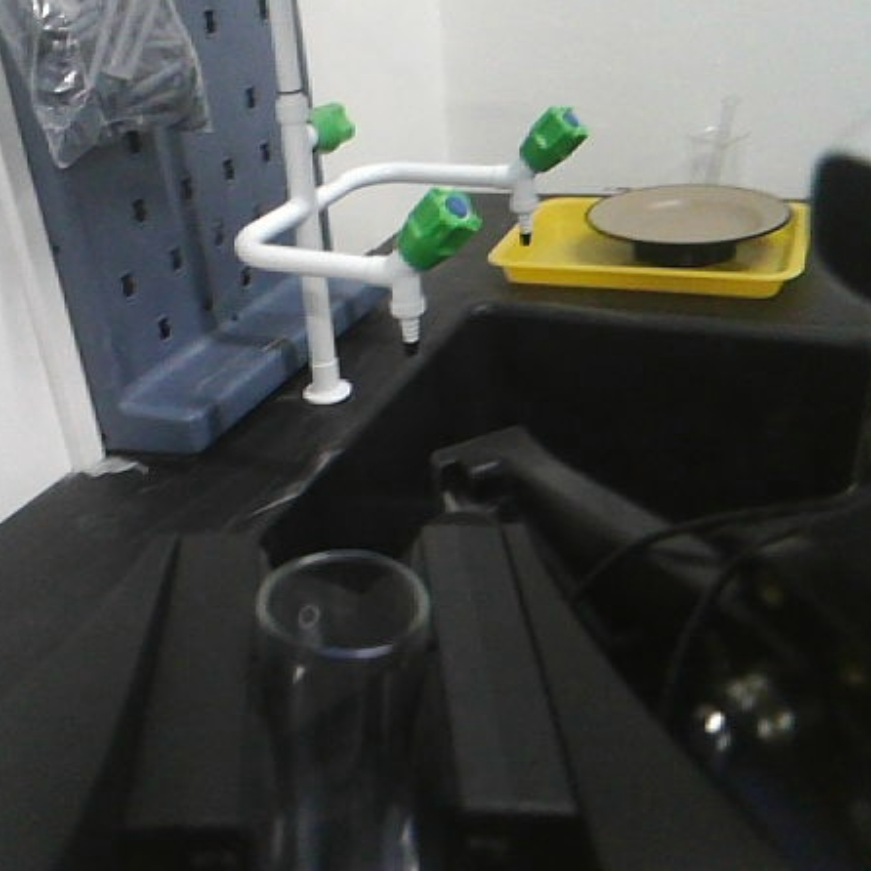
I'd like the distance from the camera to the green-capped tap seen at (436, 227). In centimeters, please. 63.1
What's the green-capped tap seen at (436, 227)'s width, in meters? 0.039
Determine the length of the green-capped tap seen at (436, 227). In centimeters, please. 6.2
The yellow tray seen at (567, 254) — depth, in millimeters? 1141
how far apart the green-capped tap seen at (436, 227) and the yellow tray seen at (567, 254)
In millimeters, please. 552
